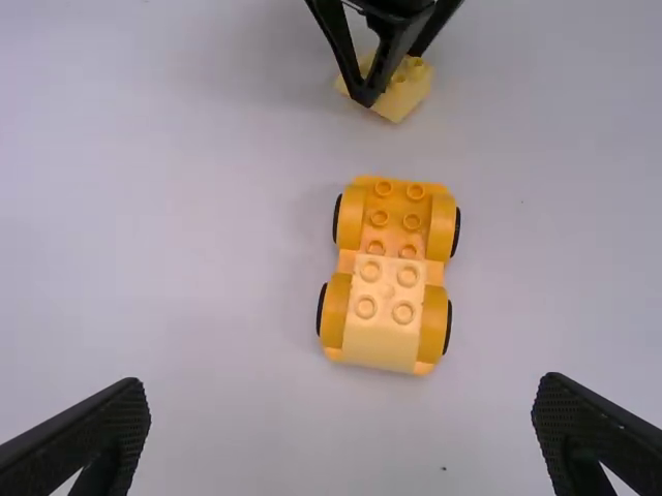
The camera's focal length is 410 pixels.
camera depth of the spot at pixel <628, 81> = 23.8 centimetres
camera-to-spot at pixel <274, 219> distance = 22.9 centimetres
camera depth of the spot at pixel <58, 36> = 28.4 centimetres
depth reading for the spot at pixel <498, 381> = 19.5 centimetres
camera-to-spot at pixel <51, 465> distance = 6.5 centimetres
